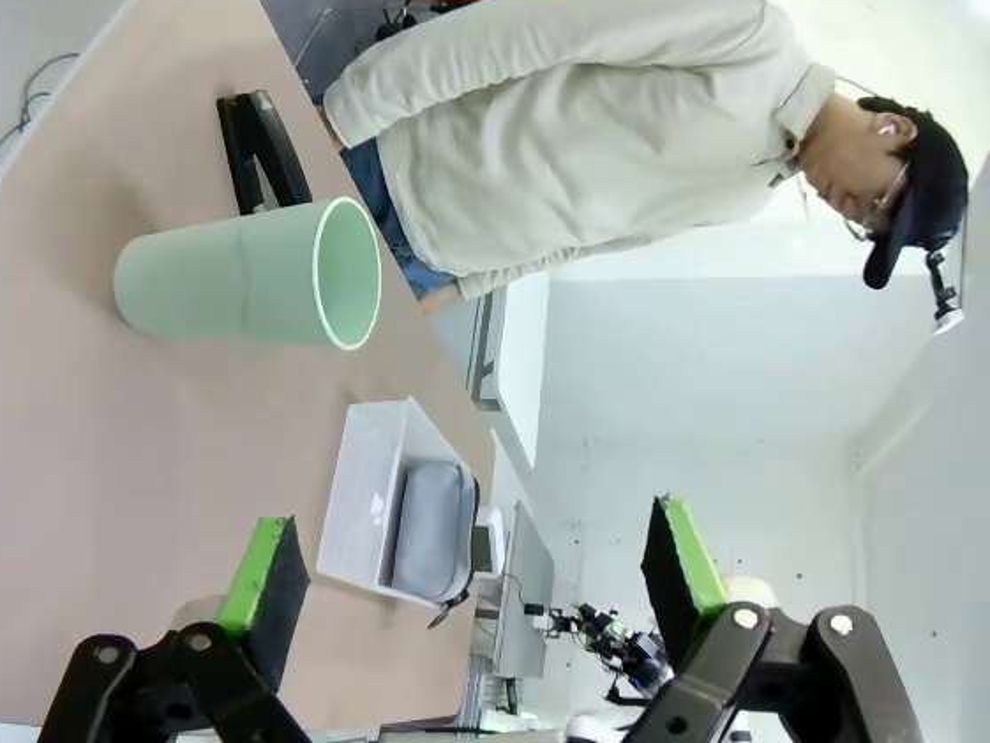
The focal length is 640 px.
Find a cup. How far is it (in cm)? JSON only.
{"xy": [249, 274], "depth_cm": 33.3}
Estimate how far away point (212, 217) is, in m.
0.478
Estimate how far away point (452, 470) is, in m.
0.857
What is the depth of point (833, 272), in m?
2.627
